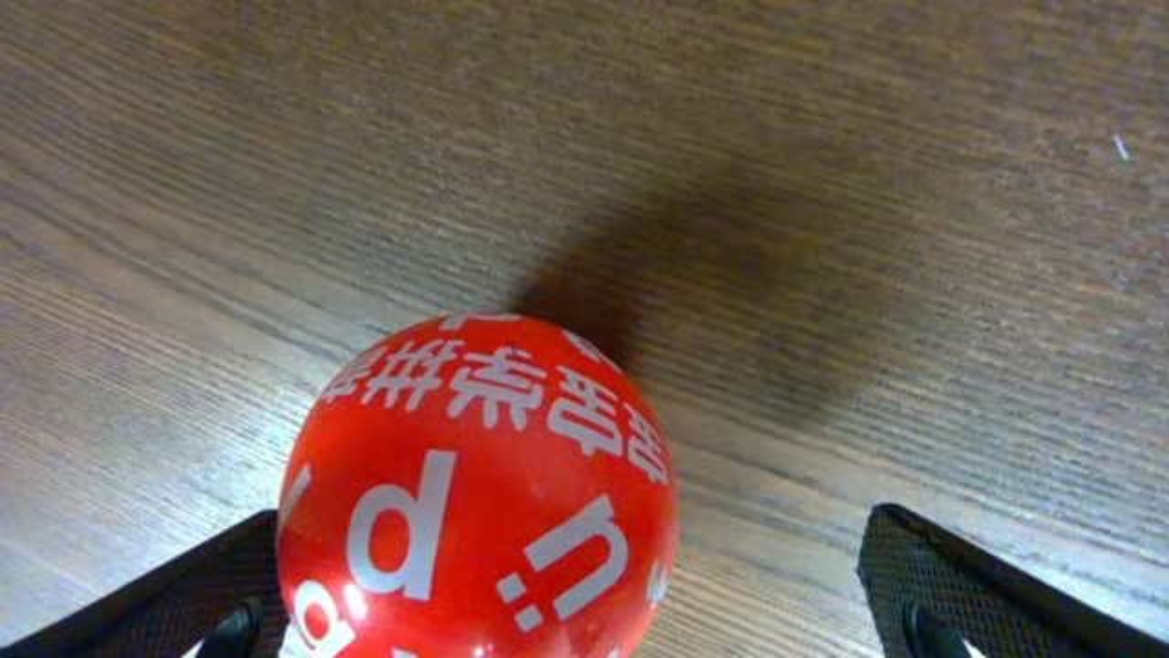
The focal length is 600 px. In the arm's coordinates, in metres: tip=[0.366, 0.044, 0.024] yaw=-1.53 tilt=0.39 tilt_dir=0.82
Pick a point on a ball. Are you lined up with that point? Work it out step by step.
Ball: at (477, 536)
Spot straight below the gripper: (580, 540)
Gap right in the image ≈ -0.005 m
Gap up in the image ≈ 0.013 m
Image right, in the arm's axes = (cos(yaw), sin(yaw)) = (cos(-1.53), sin(-1.53)) = (0.041, -0.999)
Image up, in the arm's axes = (-sin(yaw), cos(yaw)) = (0.999, 0.041)
Move = gap right · image right + gap up · image up = -0.005 · (0.041, -0.999) + 0.013 · (0.999, 0.041) = (0.013, 0.006) m
New position = tip + move = (0.366, 0.044) + (0.013, 0.006) = (0.379, 0.050) m
Distance to move = √(0.013² + 0.006²) = 0.014 m
Lined up (within 0.02 m)? 0.014 < 0.02, so yes
